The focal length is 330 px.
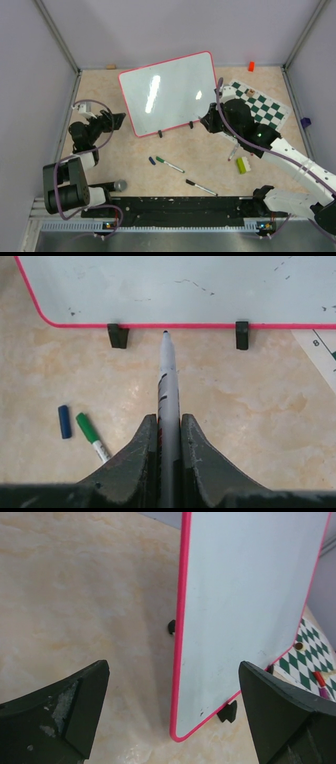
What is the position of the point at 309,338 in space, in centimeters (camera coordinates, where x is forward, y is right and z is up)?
(34.1, 15.1, 4.6)

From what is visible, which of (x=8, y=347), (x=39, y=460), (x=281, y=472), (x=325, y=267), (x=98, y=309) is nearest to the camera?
(x=325, y=267)

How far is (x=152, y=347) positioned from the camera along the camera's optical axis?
403mm

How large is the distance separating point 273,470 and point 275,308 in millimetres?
165

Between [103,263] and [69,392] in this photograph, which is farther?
[69,392]

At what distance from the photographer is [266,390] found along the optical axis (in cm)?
34.9

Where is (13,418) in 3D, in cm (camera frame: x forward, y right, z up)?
(45.8, -21.3, -4.9)

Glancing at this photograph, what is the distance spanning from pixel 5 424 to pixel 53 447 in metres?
0.09

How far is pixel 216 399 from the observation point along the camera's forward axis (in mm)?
366

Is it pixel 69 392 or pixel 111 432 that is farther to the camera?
pixel 69 392

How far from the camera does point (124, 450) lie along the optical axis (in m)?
0.10

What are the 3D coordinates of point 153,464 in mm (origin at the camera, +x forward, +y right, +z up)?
(86, -4, -22)

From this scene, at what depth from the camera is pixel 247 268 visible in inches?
11.99

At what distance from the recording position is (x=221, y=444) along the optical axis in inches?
14.03

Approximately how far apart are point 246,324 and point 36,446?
310 mm

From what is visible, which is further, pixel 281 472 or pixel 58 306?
pixel 58 306

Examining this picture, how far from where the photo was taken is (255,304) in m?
0.32

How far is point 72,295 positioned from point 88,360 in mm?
84

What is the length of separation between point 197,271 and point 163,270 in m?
0.04

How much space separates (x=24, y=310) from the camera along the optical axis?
1.584 feet

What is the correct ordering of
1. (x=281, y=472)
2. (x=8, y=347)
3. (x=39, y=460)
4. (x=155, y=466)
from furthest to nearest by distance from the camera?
(x=8, y=347)
(x=39, y=460)
(x=281, y=472)
(x=155, y=466)

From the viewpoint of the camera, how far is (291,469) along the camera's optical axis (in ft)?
1.08

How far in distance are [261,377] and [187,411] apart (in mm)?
91
